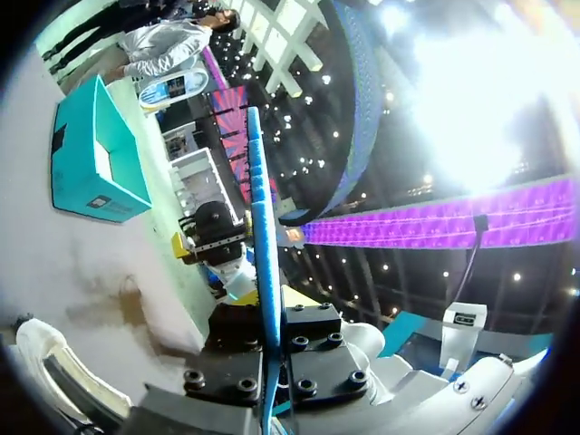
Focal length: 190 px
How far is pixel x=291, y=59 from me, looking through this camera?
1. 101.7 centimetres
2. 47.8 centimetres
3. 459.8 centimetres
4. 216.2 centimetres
3
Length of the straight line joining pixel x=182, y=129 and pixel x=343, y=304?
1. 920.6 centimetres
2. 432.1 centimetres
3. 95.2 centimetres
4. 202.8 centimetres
1
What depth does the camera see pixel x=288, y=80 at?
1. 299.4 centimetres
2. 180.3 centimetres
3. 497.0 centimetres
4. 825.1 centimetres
3
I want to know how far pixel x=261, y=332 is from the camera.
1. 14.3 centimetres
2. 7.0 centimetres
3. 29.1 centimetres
2
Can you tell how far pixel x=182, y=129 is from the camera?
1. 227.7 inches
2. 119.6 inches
1
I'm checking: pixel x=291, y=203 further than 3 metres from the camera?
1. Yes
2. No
1
